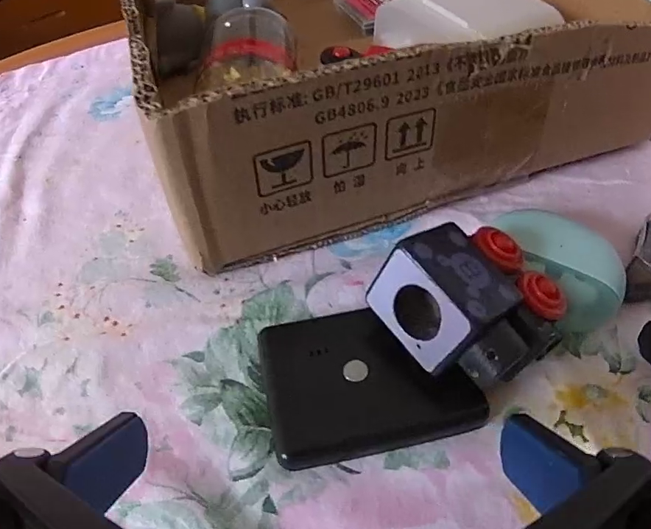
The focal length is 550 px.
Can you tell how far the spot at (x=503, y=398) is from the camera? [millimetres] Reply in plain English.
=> Seen from the camera, the spot at (x=503, y=398) lies at a depth of 173 millimetres.
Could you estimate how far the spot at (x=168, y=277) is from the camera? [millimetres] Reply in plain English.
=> Along the camera's viewing axis, the spot at (x=168, y=277) is 208 millimetres out.
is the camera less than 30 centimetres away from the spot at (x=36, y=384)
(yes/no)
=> yes
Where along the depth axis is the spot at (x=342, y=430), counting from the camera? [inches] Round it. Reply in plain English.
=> The range from the camera to the spot at (x=342, y=430) is 6 inches.
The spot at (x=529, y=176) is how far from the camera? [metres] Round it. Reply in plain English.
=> The spot at (x=529, y=176) lies at roughly 0.24 metres from the camera.
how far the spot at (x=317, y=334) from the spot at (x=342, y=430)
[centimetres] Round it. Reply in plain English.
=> distance from the spot at (x=317, y=334) to the spot at (x=342, y=430) is roughly 4 centimetres
